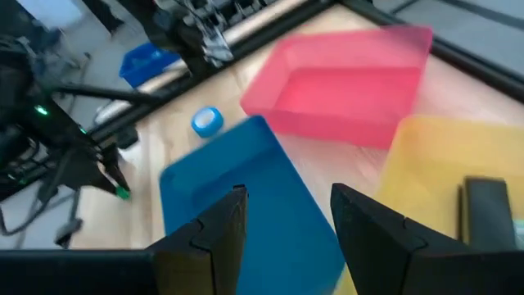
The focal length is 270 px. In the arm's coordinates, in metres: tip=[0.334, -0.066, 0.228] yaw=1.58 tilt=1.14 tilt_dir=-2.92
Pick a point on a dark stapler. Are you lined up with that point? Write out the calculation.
Dark stapler: at (487, 211)
Where the gripper would land if lowered straight down: below the picture
Gap right in the picture ≈ 0.125 m
Gap up in the picture ≈ 0.056 m
Picture right, in the arm's axes = (cos(yaw), sin(yaw)) = (cos(1.58), sin(1.58)) = (-0.009, 1.000)
Picture up, in the arm's axes = (-sin(yaw), cos(yaw)) = (-1.000, -0.009)
Move = gap right * picture right + gap up * picture up = 0.125 * (-0.009, 1.000) + 0.056 * (-1.000, -0.009) = (-0.057, 0.124) m
New position = tip + move = (0.334, -0.066) + (-0.057, 0.124) = (0.277, 0.058) m
Length of the move = sqrt((-0.057)^2 + 0.124^2) = 0.136 m
Lined up (within 0.02 m)? 0.136 >= 0.02, so no
